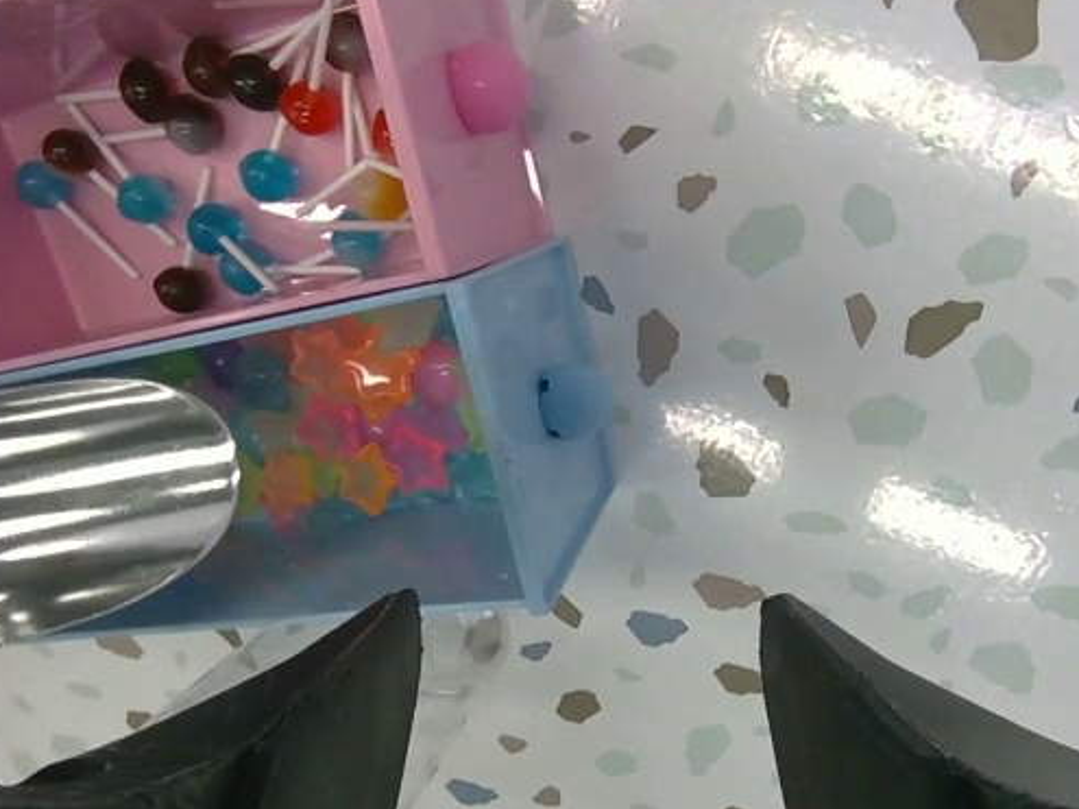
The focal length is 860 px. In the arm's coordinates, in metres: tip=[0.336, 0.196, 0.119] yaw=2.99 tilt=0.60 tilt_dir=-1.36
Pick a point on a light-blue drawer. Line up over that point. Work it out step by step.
Light-blue drawer: at (556, 487)
Spot straight below the gripper: (680, 458)
Error right in the image ≈ -0.023 m
Error up in the image ≈ 0.004 m
Image right, in the arm's axes = (cos(yaw), sin(yaw)) = (cos(2.99), sin(2.99)) = (-0.989, 0.151)
Image up, in the arm's axes = (-sin(yaw), cos(yaw)) = (-0.151, -0.989)
Move = error right × image right + error up × image up = -0.023 × (-0.989, 0.151) + 0.004 × (-0.151, -0.989) = (0.022, -0.007) m
Target = tip + move = (0.336, 0.196) + (0.022, -0.007) = (0.358, 0.189) m
Length of the move = √(0.022² + (-0.007)²) = 0.023 m
Lined up before the move (within 0.02 m)? 0.023 ≥ 0.02, so no
